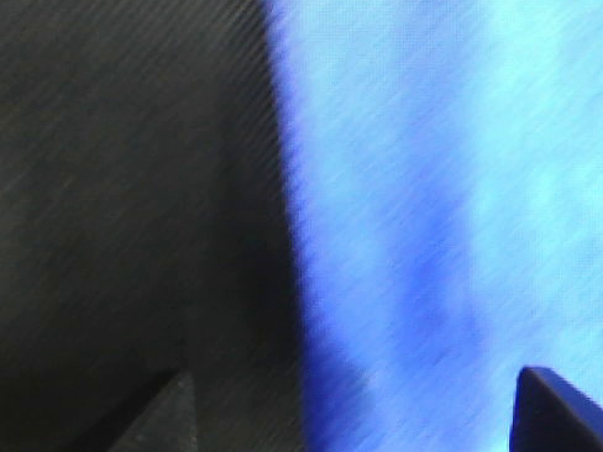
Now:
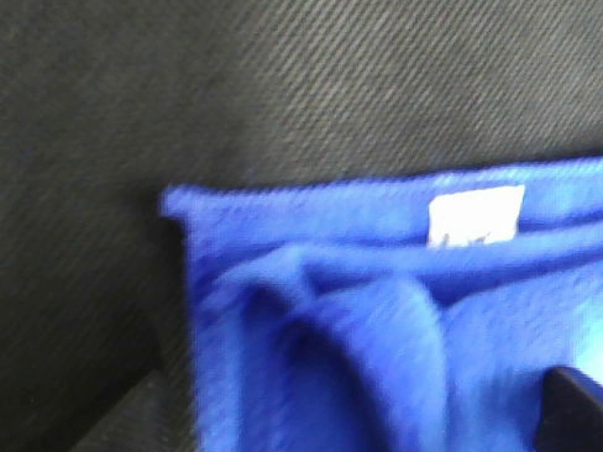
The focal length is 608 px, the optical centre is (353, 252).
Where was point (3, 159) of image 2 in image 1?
out of view
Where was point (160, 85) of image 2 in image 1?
out of view
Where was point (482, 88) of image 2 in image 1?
out of view
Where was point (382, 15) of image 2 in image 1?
out of view
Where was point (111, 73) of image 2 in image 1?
out of view
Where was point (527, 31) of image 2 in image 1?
out of view
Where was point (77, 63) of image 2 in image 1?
out of view
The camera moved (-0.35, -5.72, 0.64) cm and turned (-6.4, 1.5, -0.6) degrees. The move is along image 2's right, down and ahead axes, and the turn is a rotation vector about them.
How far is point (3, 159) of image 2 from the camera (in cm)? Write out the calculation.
Same point in image 1: out of view, so can't triangulate
Estimated depth ~ 10.2 cm
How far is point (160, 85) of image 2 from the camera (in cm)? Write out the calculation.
Same point in image 1: out of view, so can't triangulate
Estimated depth ~ 11.1 cm
